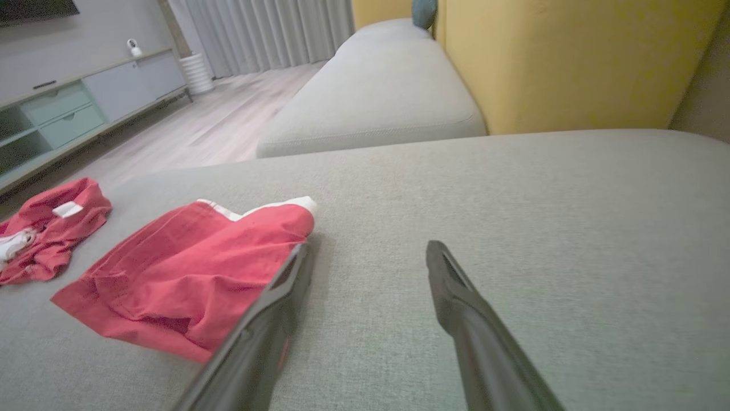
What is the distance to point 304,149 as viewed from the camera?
0.659m

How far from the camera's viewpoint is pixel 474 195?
0.308 metres

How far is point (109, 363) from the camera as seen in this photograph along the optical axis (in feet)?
0.776

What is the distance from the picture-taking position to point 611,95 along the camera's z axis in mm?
464

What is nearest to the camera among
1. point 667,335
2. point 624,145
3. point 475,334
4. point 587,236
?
point 475,334

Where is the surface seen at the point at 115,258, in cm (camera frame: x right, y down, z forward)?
(-19.4, 2.3, 21.3)

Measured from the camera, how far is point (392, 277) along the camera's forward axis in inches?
9.60

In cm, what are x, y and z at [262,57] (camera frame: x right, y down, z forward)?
(-132.0, -219.2, 355.4)

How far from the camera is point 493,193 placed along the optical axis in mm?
305

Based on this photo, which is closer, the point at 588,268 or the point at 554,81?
the point at 588,268

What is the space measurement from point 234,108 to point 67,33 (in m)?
1.357

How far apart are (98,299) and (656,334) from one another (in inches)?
15.01

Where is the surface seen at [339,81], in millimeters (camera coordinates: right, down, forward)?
(-81, -466, 887)

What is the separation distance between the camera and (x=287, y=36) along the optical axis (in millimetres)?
3371

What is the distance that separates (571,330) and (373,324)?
0.457 feet

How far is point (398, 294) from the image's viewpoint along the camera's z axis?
23.2 centimetres

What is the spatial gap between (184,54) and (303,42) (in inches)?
52.89

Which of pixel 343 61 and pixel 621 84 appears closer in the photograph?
pixel 621 84

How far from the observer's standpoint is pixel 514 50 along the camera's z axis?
0.491 metres

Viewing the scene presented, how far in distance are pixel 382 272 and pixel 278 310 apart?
178 mm

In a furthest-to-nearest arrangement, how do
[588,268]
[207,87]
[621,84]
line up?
[207,87] > [621,84] > [588,268]

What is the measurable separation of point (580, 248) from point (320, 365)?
0.235 m

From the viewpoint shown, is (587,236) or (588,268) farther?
(587,236)
